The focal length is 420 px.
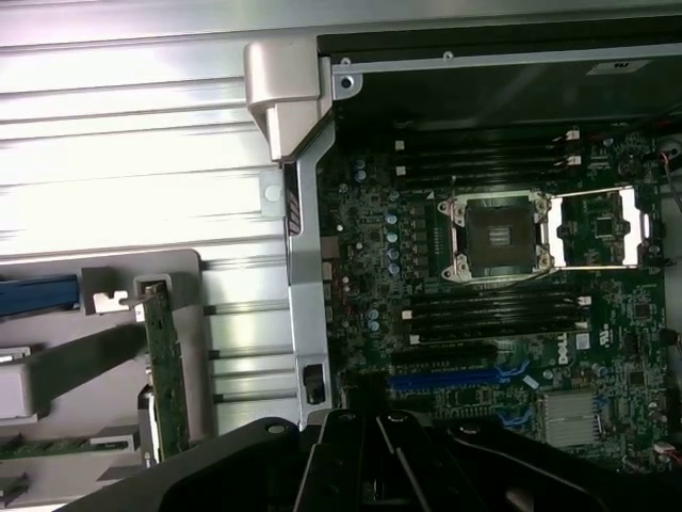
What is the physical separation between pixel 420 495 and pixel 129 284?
0.352m

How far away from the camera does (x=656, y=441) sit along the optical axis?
36.1cm

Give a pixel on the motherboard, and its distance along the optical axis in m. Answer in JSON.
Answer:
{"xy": [480, 320], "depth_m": 0.352}

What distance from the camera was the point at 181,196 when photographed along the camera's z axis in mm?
365

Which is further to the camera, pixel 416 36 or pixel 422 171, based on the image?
pixel 422 171

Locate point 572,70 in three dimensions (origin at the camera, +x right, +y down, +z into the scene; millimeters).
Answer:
(133, -108, 236)

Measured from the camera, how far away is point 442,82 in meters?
0.228

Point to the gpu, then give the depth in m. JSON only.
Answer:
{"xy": [166, 368], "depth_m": 0.308}

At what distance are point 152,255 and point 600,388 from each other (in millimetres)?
404

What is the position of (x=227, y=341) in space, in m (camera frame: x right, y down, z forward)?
(-0.099, 0.071, 0.371)

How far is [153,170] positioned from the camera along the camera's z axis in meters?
0.364

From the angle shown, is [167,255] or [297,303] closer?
[297,303]

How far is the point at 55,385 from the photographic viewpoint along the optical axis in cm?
24.9

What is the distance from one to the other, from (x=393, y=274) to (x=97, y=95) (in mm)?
299

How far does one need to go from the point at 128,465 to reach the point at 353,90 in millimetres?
362

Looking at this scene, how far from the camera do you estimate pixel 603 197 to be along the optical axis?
355 mm

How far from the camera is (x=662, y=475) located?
0.362 m

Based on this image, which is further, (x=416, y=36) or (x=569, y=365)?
(x=569, y=365)

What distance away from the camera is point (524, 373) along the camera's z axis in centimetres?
35.7
